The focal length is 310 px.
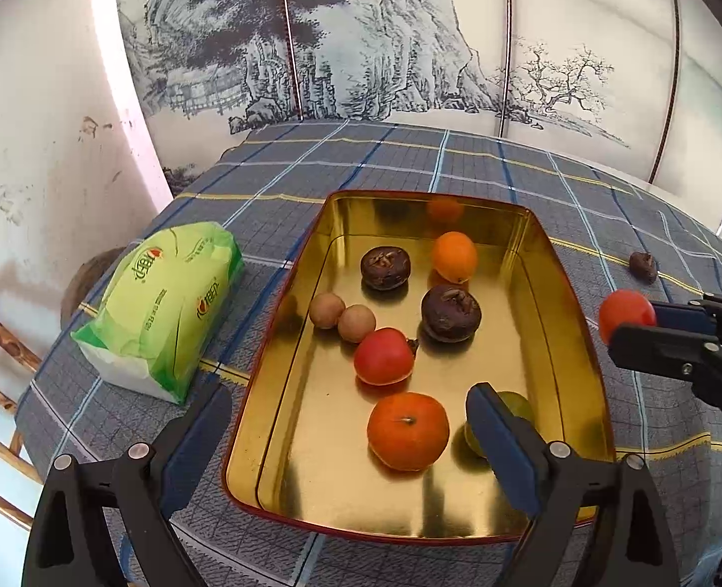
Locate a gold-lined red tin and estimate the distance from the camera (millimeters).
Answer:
[573, 305], 156 millimeters

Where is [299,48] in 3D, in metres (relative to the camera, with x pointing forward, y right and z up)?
(0.522, -0.131, 0.555)

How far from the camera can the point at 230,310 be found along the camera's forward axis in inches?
8.88

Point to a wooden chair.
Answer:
(6, 340)

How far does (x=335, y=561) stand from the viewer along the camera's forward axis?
10.8 cm

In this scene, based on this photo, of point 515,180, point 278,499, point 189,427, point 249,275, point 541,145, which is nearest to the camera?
point 189,427

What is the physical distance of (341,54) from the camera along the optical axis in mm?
533

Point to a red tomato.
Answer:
(384, 355)

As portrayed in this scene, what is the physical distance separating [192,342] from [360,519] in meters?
0.144

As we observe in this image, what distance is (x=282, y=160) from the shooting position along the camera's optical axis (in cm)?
43.6

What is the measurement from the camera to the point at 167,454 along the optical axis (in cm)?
6.1

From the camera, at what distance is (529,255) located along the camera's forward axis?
0.227 meters

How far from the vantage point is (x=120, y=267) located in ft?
0.534

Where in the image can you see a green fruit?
(516,408)

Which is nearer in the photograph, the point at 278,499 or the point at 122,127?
the point at 278,499

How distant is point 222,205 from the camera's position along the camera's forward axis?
0.348 m

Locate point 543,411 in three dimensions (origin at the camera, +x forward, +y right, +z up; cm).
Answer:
(15.9, 11.6, -7.3)

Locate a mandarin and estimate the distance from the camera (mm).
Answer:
(407, 438), 125 mm

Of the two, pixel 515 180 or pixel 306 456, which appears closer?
pixel 306 456

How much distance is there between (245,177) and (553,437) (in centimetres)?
46.1

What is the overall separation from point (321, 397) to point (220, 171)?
421mm

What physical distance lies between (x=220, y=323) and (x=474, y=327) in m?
0.182

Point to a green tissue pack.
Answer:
[167,305]
